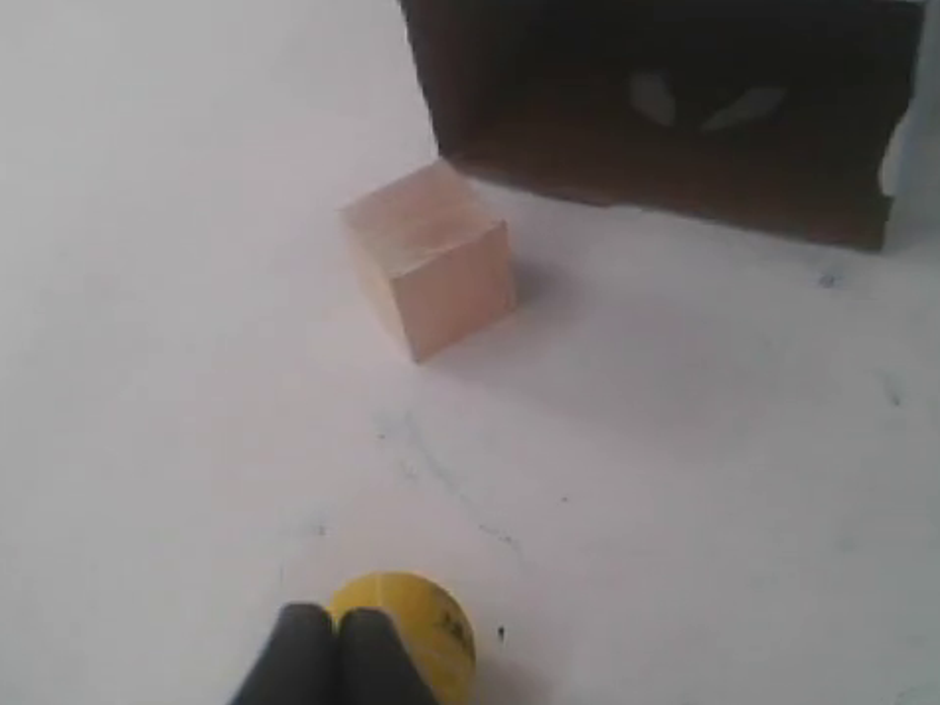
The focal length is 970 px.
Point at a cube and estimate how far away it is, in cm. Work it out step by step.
Position in the image: (429, 255)
Opposite edges: (395, 180), (475, 330)
Apparent span = √((475 − 395)² + (330 − 180)²) = 170 px
Physical span ≈ 8.1 cm
Depth = focal length × physical span / apparent span = 970 × 8.1 / 170 = 46.2 cm
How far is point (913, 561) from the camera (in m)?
0.36
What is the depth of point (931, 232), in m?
0.44
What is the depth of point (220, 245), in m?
0.56
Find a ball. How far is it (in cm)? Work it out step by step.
Position in the image: (425, 625)
Opposite edges: (352, 581), (474, 670)
Apparent span = √((474 − 352)² + (670 − 581)²) = 151 px
Physical span ≈ 5.5 cm
Depth = focal length × physical span / apparent span = 970 × 5.5 / 151 = 35.3 cm
